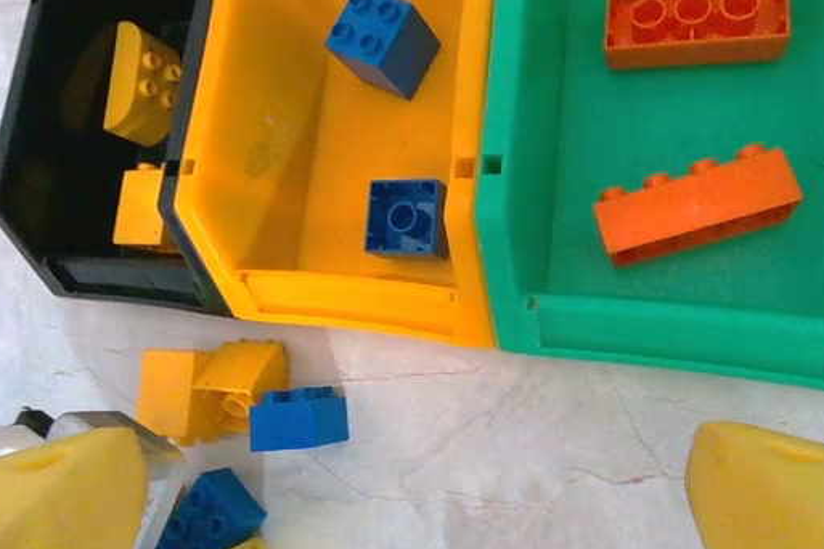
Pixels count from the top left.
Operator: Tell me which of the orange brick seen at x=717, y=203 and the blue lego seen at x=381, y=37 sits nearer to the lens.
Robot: the orange brick
